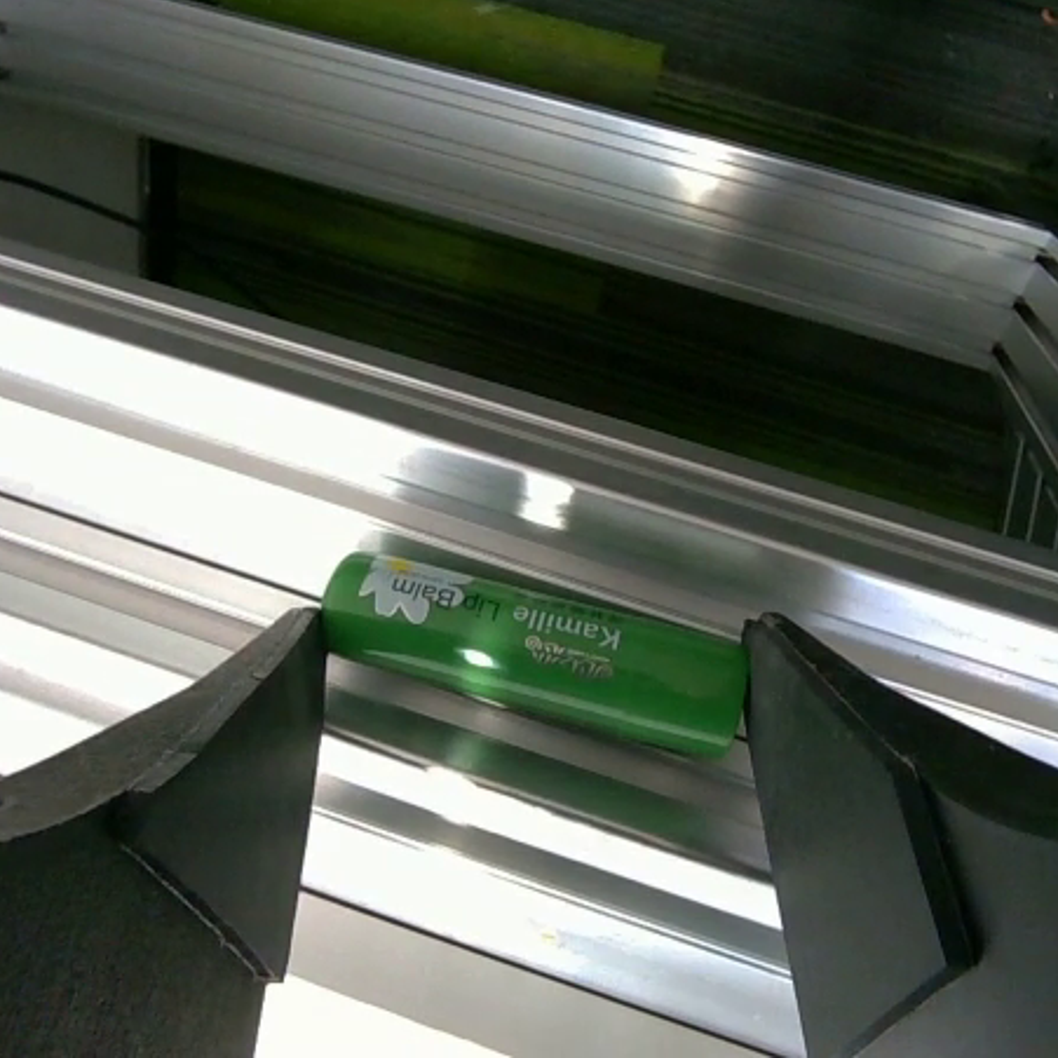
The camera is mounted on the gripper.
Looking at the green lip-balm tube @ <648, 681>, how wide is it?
17 mm
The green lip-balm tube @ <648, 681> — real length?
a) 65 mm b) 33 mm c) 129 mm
a) 65 mm
